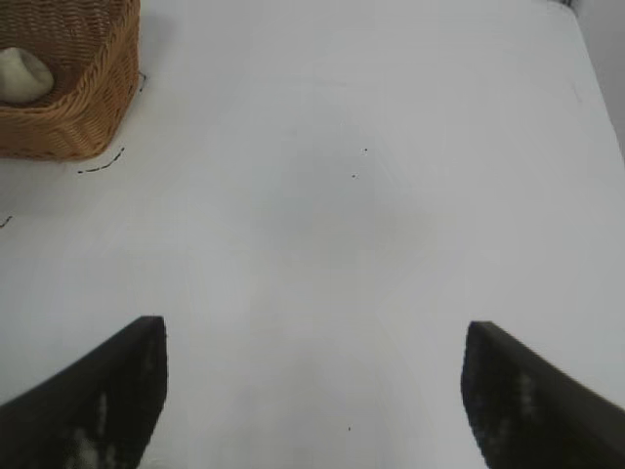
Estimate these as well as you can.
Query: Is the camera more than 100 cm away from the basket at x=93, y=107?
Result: No.
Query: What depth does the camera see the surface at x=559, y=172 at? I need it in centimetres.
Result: 46.8 cm.
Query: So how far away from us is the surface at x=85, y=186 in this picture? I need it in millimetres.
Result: 467 mm.
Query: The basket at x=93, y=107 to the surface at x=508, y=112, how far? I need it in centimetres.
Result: 39.9 cm.
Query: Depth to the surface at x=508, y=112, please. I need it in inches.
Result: 20.4 in.
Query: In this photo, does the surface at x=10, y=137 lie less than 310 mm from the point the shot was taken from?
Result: No.
